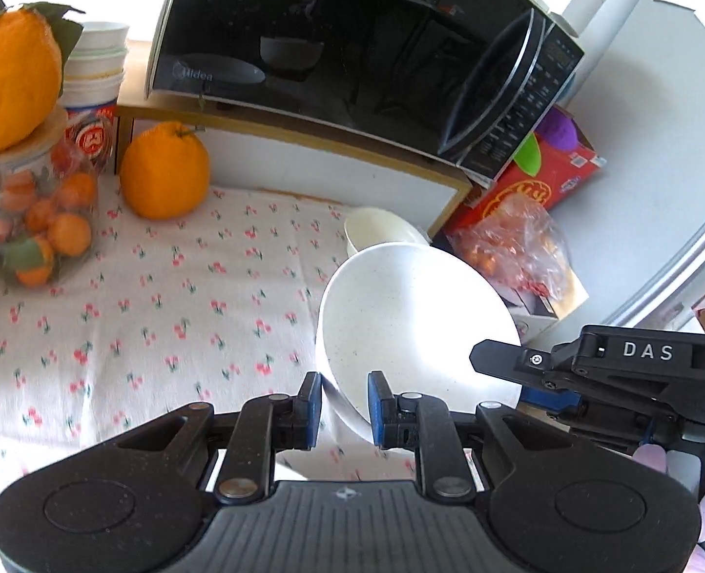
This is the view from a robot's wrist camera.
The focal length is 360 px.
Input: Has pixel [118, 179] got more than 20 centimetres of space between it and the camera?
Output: yes
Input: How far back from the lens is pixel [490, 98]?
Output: 35.8 centimetres
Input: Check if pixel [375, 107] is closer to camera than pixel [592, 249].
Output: yes
